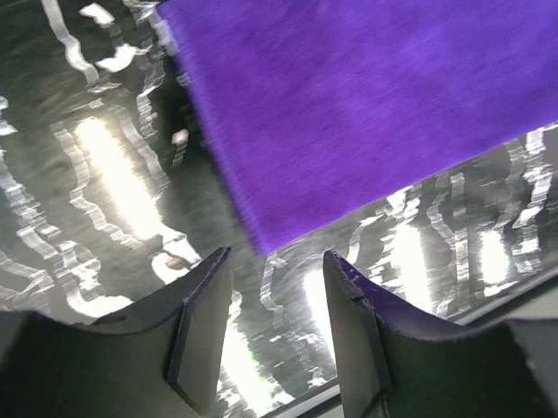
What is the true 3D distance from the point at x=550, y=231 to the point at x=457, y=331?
Approx. 0.347 m
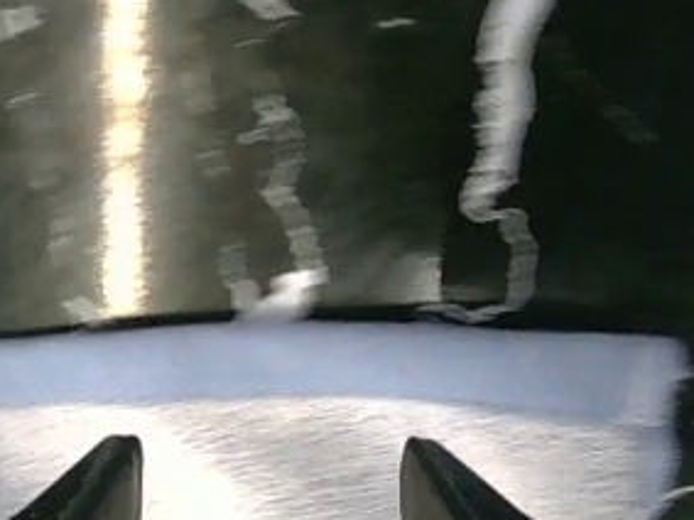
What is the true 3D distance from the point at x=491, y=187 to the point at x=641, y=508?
Approx. 0.070 m
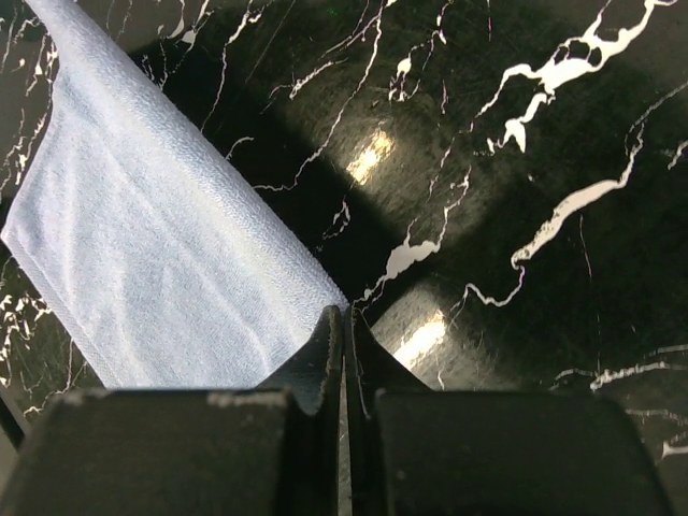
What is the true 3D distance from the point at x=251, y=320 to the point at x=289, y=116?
Approx. 0.109 m
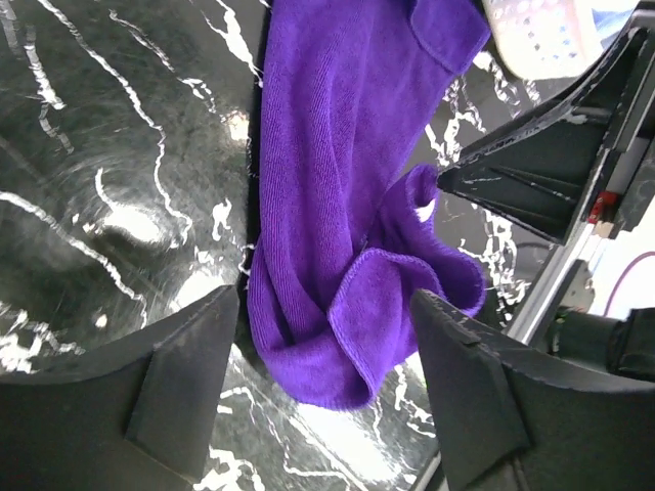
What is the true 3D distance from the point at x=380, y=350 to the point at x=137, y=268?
Approx. 0.142 m
